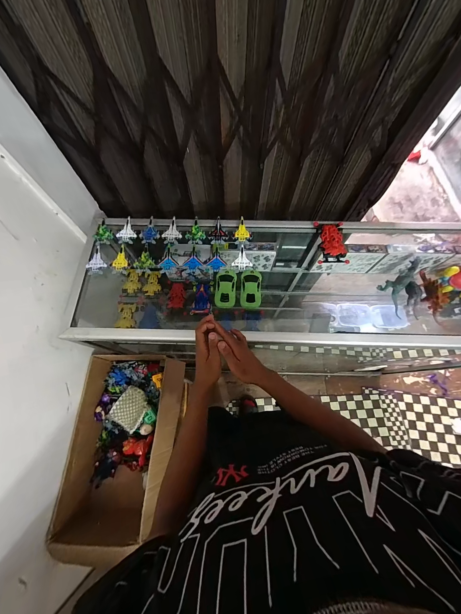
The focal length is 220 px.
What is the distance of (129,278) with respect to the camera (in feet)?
2.880

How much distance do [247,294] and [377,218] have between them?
2168 millimetres

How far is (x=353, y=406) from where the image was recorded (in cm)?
152.7

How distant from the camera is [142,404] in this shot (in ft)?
2.685

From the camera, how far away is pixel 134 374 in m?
0.910

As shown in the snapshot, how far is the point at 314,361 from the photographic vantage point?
160.2 cm

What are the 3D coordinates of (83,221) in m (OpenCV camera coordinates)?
(-0.495, -0.286, 0.742)

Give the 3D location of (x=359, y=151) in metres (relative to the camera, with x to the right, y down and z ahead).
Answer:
(0.448, -0.542, 0.769)

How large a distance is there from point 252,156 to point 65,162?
0.574 metres

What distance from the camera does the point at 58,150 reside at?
628 millimetres

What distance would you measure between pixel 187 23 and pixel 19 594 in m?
1.443

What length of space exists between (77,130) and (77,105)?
5.8 centimetres

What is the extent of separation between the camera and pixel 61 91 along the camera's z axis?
57.2 cm

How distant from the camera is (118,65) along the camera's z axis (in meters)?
0.545

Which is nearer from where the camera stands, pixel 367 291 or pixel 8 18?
pixel 8 18

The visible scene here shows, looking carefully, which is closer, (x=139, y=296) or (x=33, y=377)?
(x=33, y=377)

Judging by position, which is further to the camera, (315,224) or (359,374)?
(359,374)

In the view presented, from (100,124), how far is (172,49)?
10.82 inches

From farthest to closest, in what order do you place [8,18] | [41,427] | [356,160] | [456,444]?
[456,444] > [356,160] > [41,427] > [8,18]

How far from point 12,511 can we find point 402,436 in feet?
6.277

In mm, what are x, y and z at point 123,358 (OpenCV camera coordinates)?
(-404, 195, 835)

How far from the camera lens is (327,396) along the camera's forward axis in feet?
4.963

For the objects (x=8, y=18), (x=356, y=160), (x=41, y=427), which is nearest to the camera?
(x=8, y=18)
